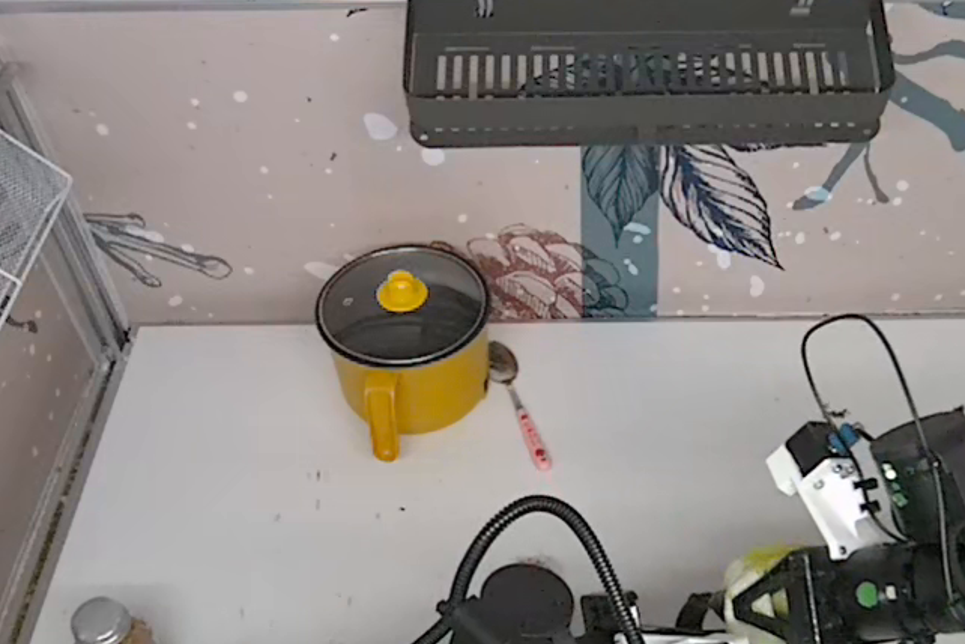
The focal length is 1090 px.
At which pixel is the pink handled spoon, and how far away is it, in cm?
(502, 363), 118.7 cm
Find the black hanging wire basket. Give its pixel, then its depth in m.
(648, 69), 1.062 m
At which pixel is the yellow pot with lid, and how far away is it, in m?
(405, 327), 1.104 m
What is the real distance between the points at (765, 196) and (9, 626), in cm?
87.4
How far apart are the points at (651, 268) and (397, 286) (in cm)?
31.0
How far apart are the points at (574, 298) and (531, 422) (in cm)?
18.2
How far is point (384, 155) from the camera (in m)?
1.11
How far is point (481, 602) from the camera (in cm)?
64.2
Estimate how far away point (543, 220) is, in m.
1.18
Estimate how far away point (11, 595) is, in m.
1.07
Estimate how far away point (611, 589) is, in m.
0.65
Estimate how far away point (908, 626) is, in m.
0.65
